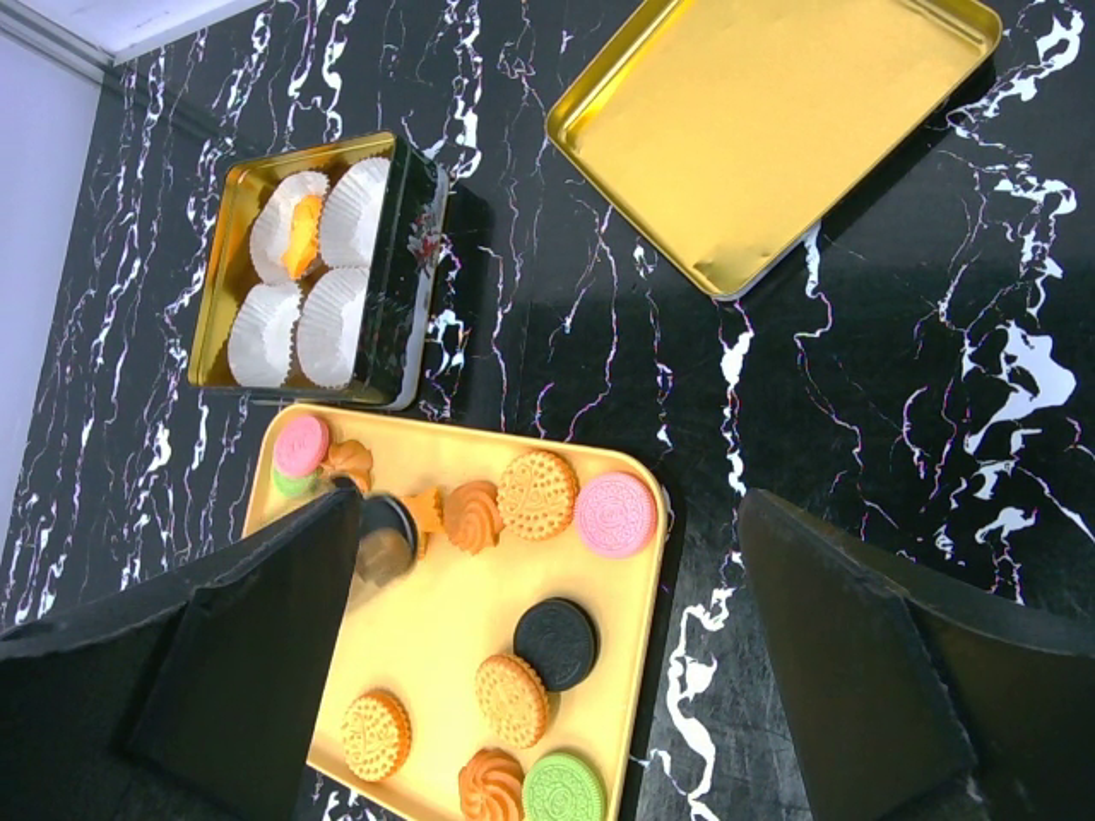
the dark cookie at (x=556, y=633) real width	4.2 cm.
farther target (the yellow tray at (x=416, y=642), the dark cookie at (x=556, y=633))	The yellow tray.
